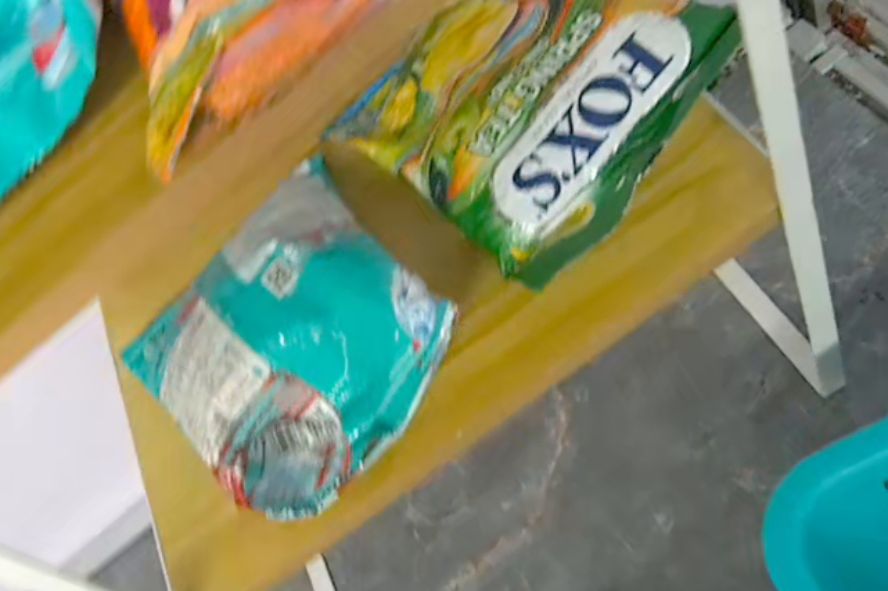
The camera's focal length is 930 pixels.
Operator: Would the teal snack packet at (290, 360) have to shift to the right or to the left to be centred horizontally in the shot?
Robot: right
Operator: Is the teal snack packet narrow enough to be grasped by fingers that can open only to 200 millimetres?
Robot: yes
